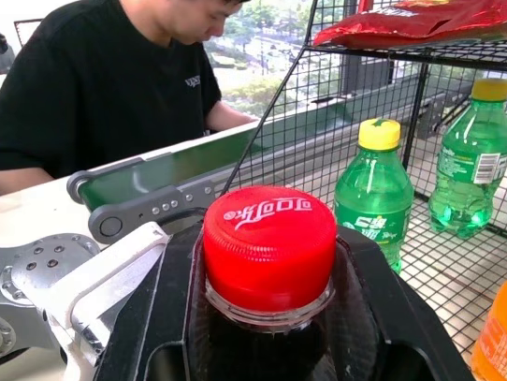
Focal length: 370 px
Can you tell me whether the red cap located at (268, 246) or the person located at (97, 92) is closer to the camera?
The nearer one is the red cap.

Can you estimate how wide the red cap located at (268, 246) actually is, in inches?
1.0 in, roughly.

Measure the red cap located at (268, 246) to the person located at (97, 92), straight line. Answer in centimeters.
The distance is about 71.3 cm.

